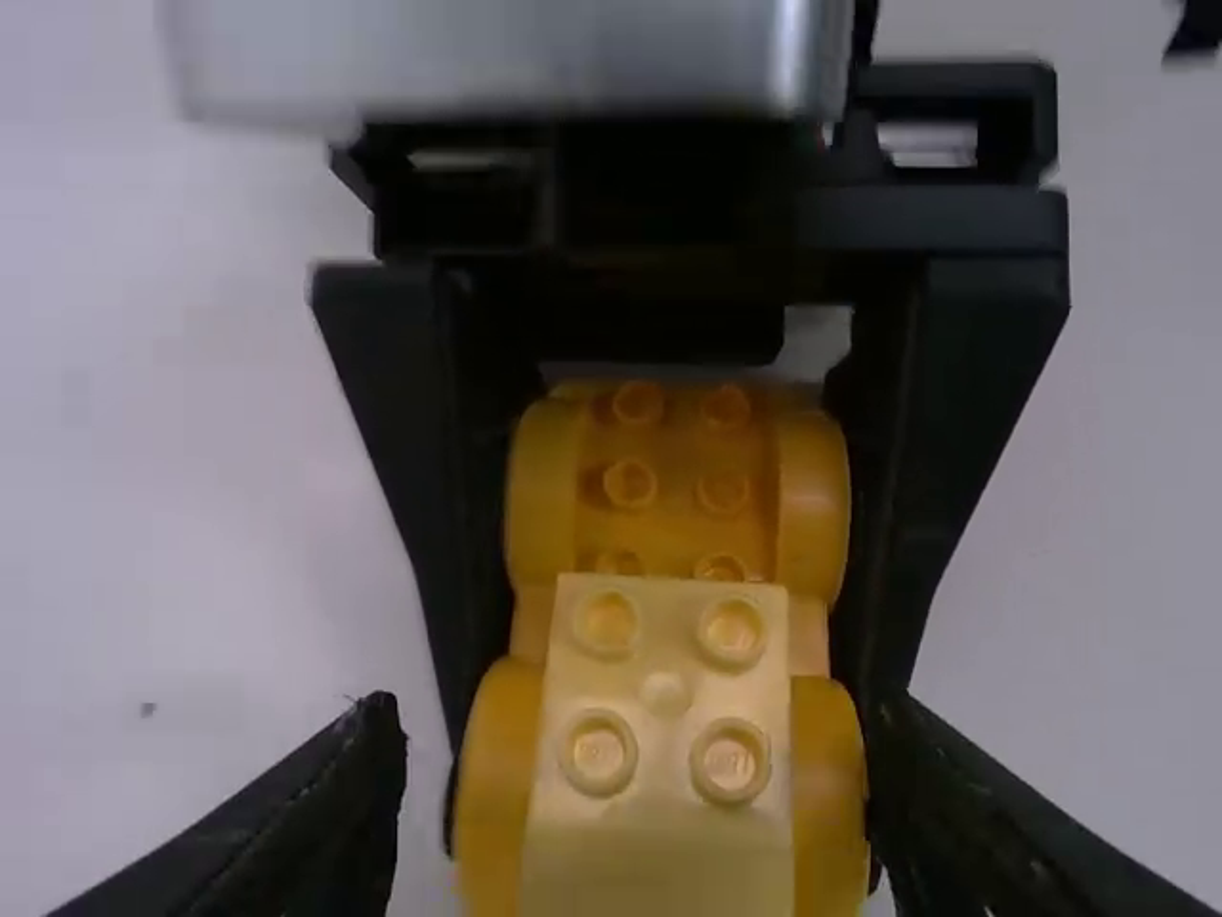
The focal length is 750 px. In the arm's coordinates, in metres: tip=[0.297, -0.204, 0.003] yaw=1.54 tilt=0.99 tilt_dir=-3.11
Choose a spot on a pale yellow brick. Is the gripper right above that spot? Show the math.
Pale yellow brick: at (659, 669)
Going straight down, the gripper lands at: (631, 736)
Gap right in the picture ~ 0.004 m
Gap up in the picture ~ 0.007 m
Picture right, in the arm's axes = (cos(yaw), sin(yaw)) = (cos(1.54), sin(1.54)) = (0.031, 1.000)
Picture up, in the arm's axes = (-sin(yaw), cos(yaw)) = (-1.000, 0.031)
Move = gap right * picture right + gap up * picture up = 0.004 * (0.031, 1.000) + 0.007 * (-1.000, 0.031) = (-0.007, 0.004) m
New position = tip + move = (0.297, -0.204) + (-0.007, 0.004) = (0.290, -0.200) m
Length of the move = sqrt((-0.007)**2 + 0.004**2) = 0.008 m
Lined up (within 0.02 m)? 0.008 < 0.02, so yes
